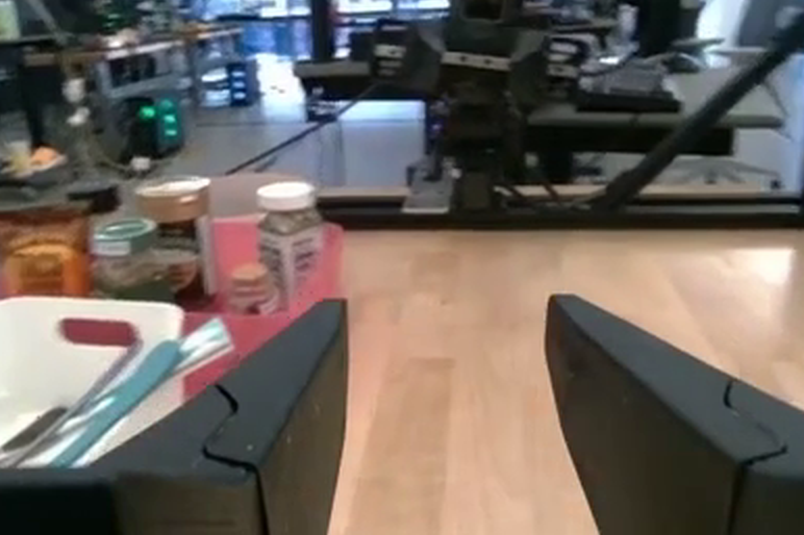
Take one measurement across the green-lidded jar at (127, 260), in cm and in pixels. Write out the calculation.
True size ≈ 4.5 cm
Edges: (92, 260), (159, 260)
Size in the image = 159 - 92 = 67 px
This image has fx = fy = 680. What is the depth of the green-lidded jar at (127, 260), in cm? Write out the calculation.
Depth = focal length · true size / size in the image = 680 · 4.5 / 67 = 45.7 cm
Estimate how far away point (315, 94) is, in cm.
121.4
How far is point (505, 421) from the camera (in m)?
0.41
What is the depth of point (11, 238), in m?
0.49
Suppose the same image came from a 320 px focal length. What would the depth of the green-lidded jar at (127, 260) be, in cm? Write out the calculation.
Depth = focal length · true size / size in the image = 320 · 4.5 / 67 = 21.5 cm
